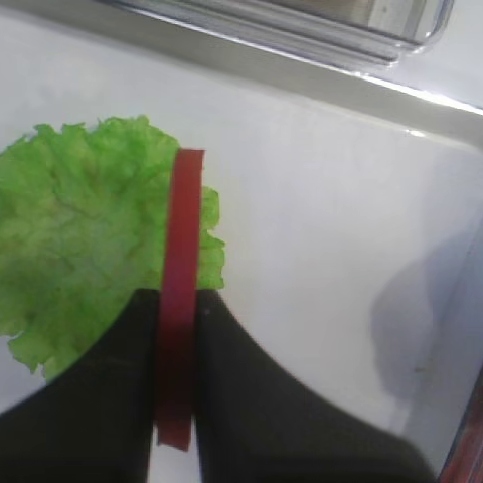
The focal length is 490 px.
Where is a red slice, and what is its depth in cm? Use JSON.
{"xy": [176, 331], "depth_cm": 10.4}
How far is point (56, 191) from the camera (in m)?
0.23
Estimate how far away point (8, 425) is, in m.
0.06
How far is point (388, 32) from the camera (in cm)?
21.0
